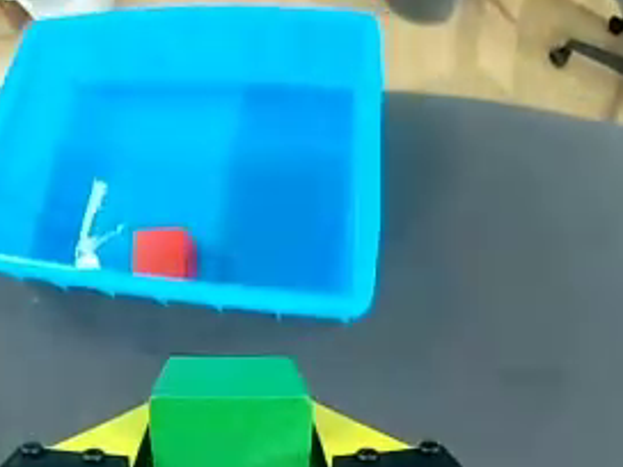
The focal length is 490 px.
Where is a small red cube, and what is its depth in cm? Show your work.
Position in the image: (166, 250)
Opposite edges: (133, 254), (195, 254)
Size in the image = 195 - 133 = 62 px
Physical size: about 3.4 cm
Depth = focal length * physical size / size in the image = 490 * 3.4 / 62 = 26.9 cm
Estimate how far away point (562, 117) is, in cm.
29.0
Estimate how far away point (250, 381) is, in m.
0.120
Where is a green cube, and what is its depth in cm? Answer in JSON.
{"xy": [230, 420], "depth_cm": 10.6}
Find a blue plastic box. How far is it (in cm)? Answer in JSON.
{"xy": [225, 122], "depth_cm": 31.2}
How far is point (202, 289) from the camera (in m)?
0.209
